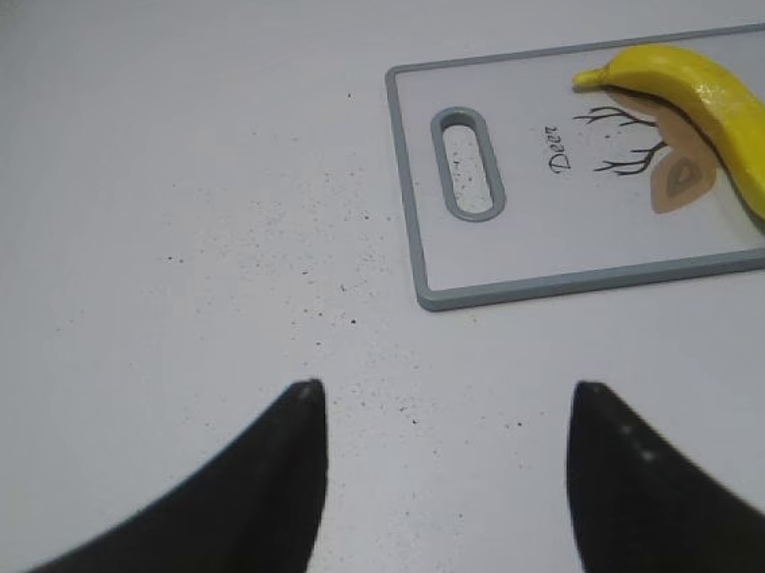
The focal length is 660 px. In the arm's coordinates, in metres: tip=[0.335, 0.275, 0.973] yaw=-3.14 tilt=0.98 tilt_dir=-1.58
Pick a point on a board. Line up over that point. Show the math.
Board: at (412, 223)
Spot straight below the gripper: below the image
Offset right in the image ≈ -0.015 m
Offset up in the image ≈ 0.226 m
Image right, in the arm's axes = (cos(yaw), sin(yaw)) = (cos(-3.14), sin(-3.14)) = (-1.000, -0.002)
Image up, in the arm's axes = (-sin(yaw), cos(yaw)) = (0.002, -1.000)
Move = offset right × image right + offset up × image up = -0.015 × (-1.000, -0.002) + 0.226 × (0.002, -1.000) = (0.015, -0.226) m
Goal = tip + move = (0.335, 0.275) + (0.015, -0.226) = (0.350, 0.049) m
Distance to move = √(0.015² + (-0.226)²) = 0.226 m
Lined up before moving (within 0.02 m)? 0.226 ≥ 0.02, so no
